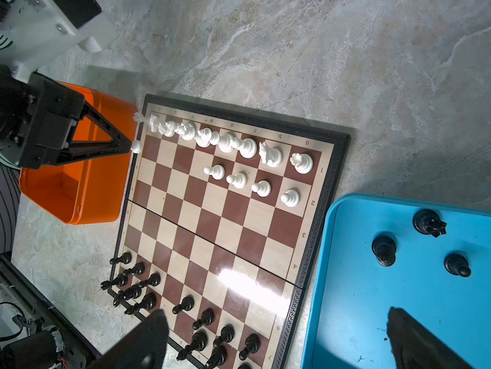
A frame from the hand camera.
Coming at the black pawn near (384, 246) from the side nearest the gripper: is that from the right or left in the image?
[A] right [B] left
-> [B]
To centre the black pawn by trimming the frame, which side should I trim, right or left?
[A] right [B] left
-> [B]
